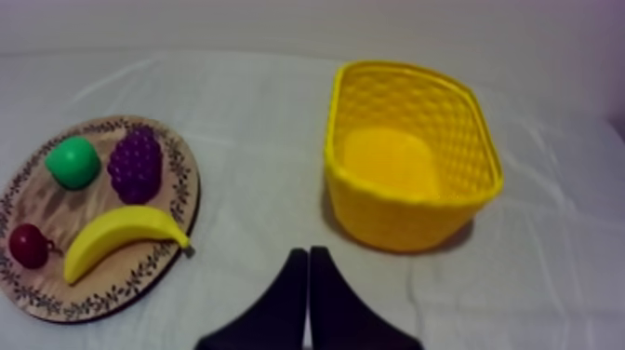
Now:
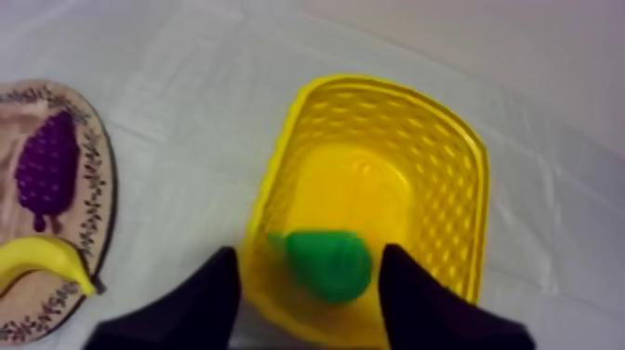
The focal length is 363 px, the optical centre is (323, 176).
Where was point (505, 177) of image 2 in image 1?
[499, 136]
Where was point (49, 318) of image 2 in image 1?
[139, 281]
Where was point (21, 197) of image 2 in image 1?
[116, 180]
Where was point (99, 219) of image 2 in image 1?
[188, 195]
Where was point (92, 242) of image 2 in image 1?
[182, 212]
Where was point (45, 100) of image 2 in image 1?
[122, 128]
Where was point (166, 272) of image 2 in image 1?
[251, 229]
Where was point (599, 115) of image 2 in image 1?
[560, 81]
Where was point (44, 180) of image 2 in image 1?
[139, 163]
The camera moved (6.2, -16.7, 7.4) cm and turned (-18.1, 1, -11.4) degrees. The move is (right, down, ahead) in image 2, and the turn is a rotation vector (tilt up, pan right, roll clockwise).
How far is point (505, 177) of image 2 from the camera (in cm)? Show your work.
In image 1: (499, 136)
Lens distortion: too large to triangulate
Depth by eye ≈ 41.5 cm
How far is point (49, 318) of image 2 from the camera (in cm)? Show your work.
In image 1: (139, 281)
Lens distortion: too large to triangulate
Depth by eye ≈ 24.7 cm
